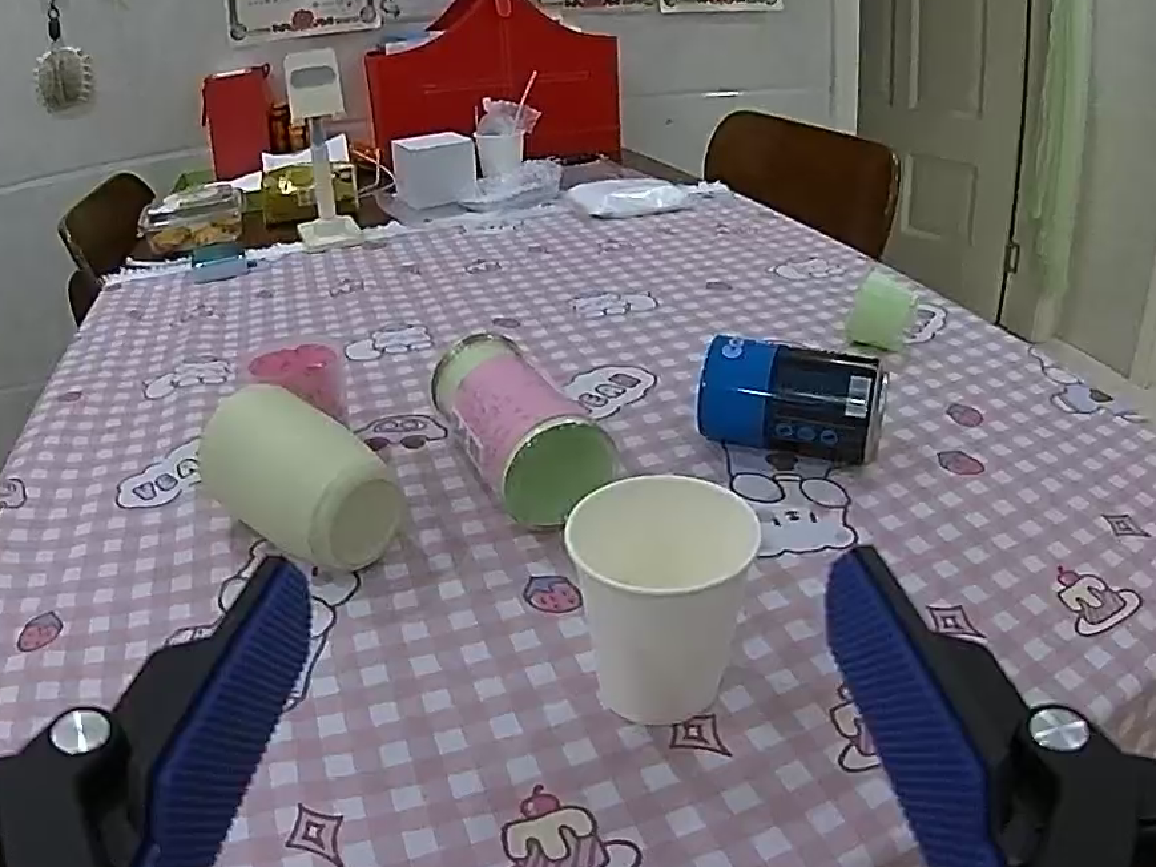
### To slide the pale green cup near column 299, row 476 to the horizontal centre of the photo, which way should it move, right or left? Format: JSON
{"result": "right"}

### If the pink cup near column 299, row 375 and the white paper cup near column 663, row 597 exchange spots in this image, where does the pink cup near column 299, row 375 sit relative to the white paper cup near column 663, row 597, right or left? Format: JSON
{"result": "right"}

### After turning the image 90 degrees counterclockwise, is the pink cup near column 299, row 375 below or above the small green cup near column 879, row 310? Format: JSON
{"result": "below"}

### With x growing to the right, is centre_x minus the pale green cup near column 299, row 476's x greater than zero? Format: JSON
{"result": "yes"}

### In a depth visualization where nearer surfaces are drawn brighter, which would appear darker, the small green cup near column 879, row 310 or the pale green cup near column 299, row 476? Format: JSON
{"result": "the small green cup"}

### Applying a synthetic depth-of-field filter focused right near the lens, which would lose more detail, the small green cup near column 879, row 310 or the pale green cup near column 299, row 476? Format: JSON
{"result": "the small green cup"}

